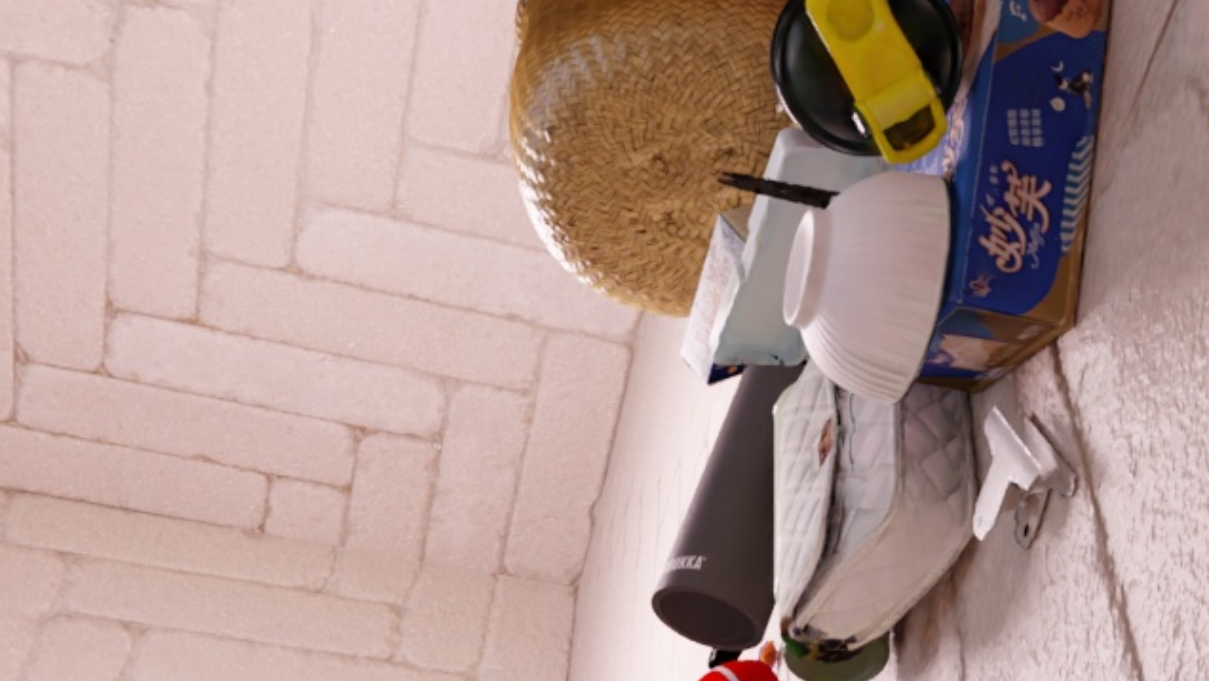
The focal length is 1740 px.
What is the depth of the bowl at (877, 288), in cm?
87.3
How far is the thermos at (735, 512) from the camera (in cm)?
125.9
